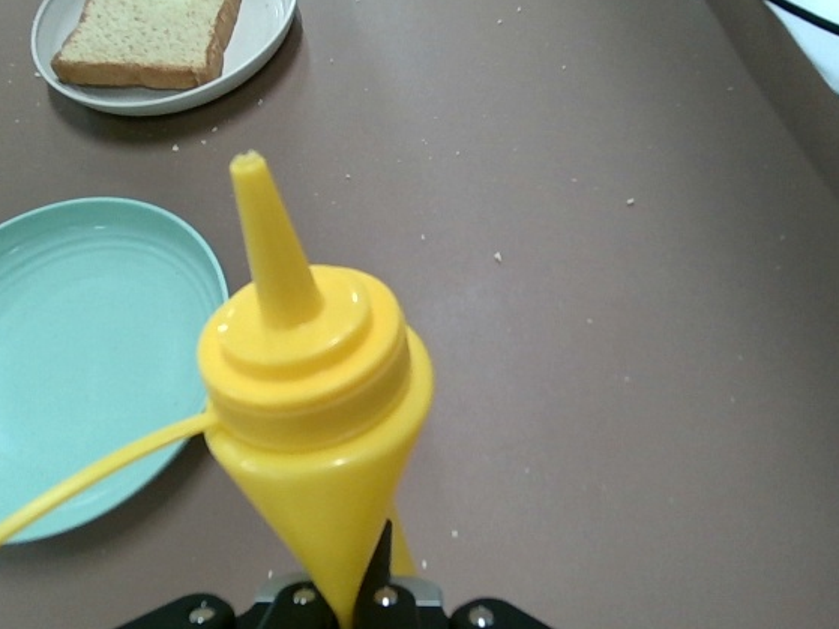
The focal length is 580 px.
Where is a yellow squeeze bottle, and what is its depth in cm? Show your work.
Location: (315, 371)
Endpoints: (216, 456), (405, 326)
Size in the image = sqrt((405 - 216)^2 + (456 - 326)^2) = 229 px
Real size ≈ 4.0 cm
Distance from the camera = focal length * real size / size in the image = 580 * 4.0 / 229 = 10.1 cm
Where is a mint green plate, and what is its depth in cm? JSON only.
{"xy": [59, 326], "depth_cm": 33.8}
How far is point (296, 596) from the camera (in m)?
0.117
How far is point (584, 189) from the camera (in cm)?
35.0
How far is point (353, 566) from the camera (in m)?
0.116
